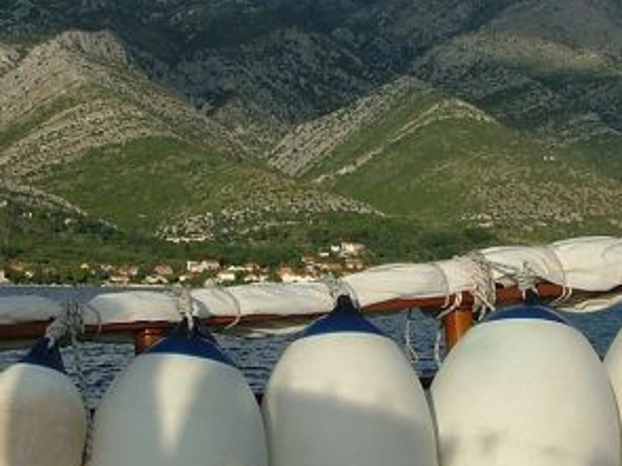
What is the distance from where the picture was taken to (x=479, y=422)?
6.46 m

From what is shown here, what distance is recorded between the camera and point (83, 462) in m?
6.16

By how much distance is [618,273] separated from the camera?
23.9ft

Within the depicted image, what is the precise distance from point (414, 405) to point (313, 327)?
49 centimetres

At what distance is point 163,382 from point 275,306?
87cm

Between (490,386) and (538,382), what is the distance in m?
0.18

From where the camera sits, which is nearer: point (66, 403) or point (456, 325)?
point (66, 403)

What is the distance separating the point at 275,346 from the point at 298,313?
34.4 metres

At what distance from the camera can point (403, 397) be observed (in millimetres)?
6381

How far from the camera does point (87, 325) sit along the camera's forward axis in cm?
641

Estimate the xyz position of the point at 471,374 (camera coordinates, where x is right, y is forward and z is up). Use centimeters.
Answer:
(60, 657, -53)

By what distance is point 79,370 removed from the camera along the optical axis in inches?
256

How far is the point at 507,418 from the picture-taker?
6419 millimetres

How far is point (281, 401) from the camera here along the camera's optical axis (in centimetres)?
642

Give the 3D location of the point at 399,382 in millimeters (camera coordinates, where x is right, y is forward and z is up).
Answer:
(325, 6392, -548)

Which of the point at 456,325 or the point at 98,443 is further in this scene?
the point at 456,325

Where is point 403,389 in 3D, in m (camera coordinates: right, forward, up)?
(0.34, 6.40, -0.57)

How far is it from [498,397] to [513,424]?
0.12 m

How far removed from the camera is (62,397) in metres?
6.06

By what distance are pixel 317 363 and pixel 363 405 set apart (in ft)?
0.80

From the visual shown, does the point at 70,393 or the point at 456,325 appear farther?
the point at 456,325
